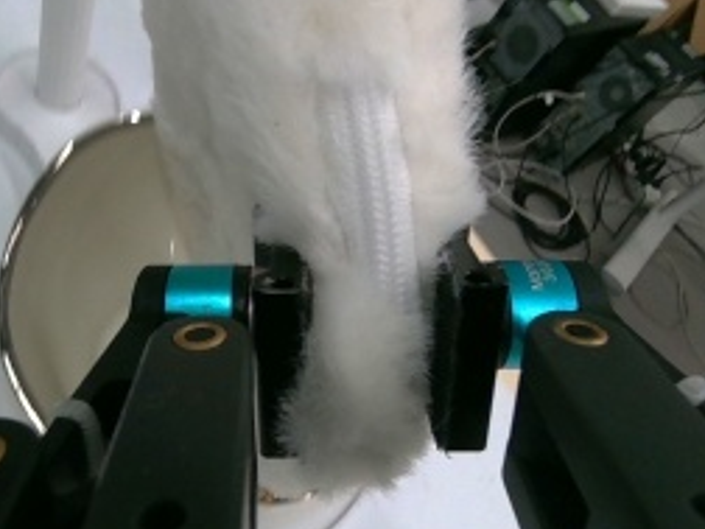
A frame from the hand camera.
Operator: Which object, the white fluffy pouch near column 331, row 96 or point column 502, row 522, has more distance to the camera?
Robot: point column 502, row 522
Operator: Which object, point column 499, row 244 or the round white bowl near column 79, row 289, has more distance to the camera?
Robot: point column 499, row 244
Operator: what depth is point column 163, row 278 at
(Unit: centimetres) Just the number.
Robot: 8.9
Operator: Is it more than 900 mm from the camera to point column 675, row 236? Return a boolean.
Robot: True
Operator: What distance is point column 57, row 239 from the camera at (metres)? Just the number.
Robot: 0.179
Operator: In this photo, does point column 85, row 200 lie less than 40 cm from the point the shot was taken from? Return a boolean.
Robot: True
